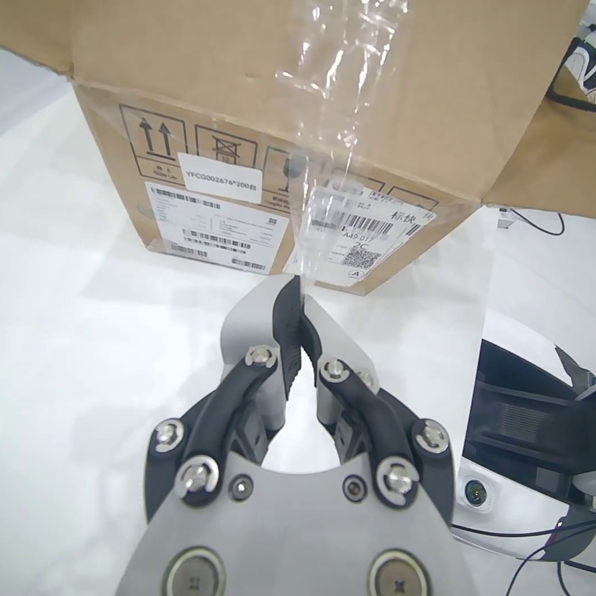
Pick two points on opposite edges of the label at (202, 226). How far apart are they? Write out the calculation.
True size: about 10.2 cm
Endpoints: (155, 216), (279, 244)
Apparent size = sqrt((279 - 155)^2 + (244 - 216)^2) = 127 px
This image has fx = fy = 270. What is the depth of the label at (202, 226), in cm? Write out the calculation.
Distance from the camera = focal length * true size / apparent size = 270 * 10.2 / 127 = 21.7 cm
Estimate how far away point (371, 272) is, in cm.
25.6
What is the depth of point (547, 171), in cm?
15.8
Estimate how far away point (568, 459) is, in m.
0.573
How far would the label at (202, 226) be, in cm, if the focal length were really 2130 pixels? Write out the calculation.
Distance from the camera = focal length * true size / apparent size = 2130 * 10.2 / 127 = 171.1 cm
